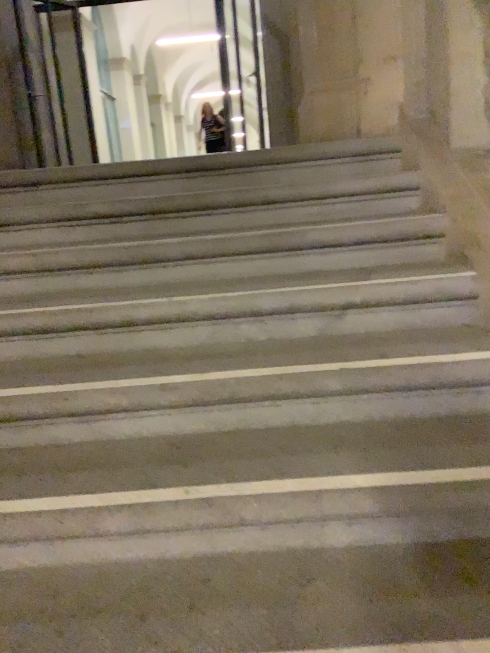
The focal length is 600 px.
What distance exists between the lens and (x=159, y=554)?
4.29 feet

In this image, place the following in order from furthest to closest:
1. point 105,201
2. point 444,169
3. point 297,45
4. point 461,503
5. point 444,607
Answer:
1. point 297,45
2. point 105,201
3. point 444,169
4. point 461,503
5. point 444,607

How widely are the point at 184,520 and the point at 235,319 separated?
0.70 meters

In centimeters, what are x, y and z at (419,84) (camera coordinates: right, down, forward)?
(72, -99, 246)

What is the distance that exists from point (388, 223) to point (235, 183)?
2.16 feet

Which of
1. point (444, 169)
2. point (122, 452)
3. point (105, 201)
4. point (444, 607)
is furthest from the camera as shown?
point (105, 201)

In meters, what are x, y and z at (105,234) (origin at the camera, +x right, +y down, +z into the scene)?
(-0.52, -0.34, 2.22)

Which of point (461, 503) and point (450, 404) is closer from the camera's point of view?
point (461, 503)

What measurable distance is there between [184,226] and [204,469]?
115 cm

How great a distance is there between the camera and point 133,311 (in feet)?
6.09

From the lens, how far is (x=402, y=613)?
1.09 metres

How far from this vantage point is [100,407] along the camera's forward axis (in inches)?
62.9

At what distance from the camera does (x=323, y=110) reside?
2.84m

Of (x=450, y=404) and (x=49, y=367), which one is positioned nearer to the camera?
(x=450, y=404)

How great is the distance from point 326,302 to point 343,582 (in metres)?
0.85

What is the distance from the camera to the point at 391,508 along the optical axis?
49.6 inches

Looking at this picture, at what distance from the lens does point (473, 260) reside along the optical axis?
1794 mm

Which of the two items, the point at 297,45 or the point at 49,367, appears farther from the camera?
the point at 297,45

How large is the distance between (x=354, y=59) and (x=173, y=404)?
1.83 m

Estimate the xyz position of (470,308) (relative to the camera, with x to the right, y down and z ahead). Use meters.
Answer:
(0.68, -0.06, 1.81)

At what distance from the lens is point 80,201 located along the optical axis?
2484mm

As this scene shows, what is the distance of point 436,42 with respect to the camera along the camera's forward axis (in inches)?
83.1

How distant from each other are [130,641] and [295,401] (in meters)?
0.68
